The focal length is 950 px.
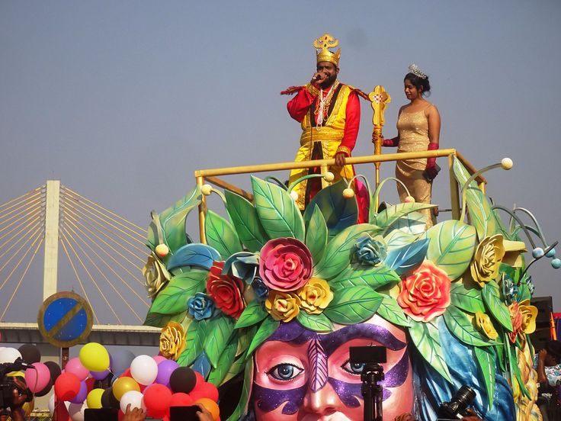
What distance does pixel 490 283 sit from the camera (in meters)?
9.48

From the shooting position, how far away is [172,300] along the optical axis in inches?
393

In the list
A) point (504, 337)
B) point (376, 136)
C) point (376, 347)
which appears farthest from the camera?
point (376, 136)

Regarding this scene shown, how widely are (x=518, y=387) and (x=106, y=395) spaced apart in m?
4.17

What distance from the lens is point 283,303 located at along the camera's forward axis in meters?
9.05

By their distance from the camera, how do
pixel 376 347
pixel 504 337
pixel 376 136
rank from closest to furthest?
pixel 376 347
pixel 504 337
pixel 376 136

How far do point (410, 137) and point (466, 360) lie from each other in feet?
10.1

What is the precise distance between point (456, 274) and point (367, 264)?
0.92 m

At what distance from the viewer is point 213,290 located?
380 inches

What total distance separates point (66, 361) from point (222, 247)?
8.62 feet

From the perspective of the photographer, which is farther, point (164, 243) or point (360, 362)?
point (164, 243)

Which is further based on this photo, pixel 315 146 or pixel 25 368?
pixel 315 146

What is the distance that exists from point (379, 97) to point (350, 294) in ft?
11.4

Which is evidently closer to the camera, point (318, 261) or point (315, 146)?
point (318, 261)

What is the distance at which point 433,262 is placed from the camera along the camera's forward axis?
365 inches

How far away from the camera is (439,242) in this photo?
9.31 metres

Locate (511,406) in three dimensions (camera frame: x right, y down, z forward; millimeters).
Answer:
(2211, 1869, 9125)

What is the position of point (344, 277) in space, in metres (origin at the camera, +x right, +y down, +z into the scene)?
(0.62, 0.64, 9.12)

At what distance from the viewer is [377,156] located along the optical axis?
32.2 feet

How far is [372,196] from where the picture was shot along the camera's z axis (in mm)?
9469

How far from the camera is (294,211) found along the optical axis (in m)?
9.27

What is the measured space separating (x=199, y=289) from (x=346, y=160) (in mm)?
2037

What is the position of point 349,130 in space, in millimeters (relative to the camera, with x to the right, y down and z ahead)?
(791, -923, 10953)
